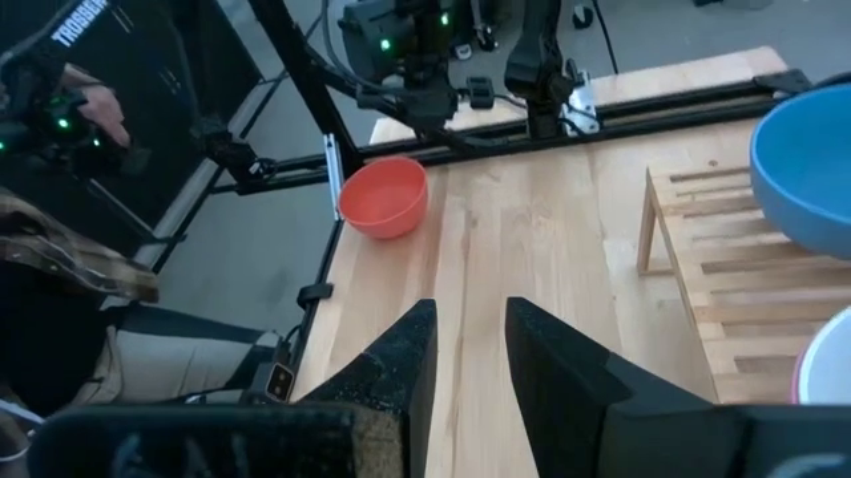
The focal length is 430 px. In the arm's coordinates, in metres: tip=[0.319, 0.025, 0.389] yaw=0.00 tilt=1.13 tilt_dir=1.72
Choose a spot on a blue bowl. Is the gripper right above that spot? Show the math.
Blue bowl: at (802, 134)
Where the gripper would land: below the picture
Offset right in the picture ≈ 0.246 m
Offset up in the picture ≈ 0.232 m
Picture right, in the arm's axes = (cos(yaw), sin(yaw)) = (cos(0.00), sin(0.00)) = (1.000, 0.000)
Picture up, in the arm's axes = (-sin(yaw), cos(yaw)) = (0.000, 1.000)
Move = offset right · picture right + offset up · picture up = 0.246 · (1.000, 0.000) + 0.232 · (0.000, 1.000) = (0.246, 0.232) m
New position = tip + move = (0.319, 0.025) + (0.246, 0.232) = (0.565, 0.257) m
Length of the move = √(0.246² + 0.232²) = 0.338 m
Lined up (within 0.02 m)? 0.338 ≥ 0.02, so no
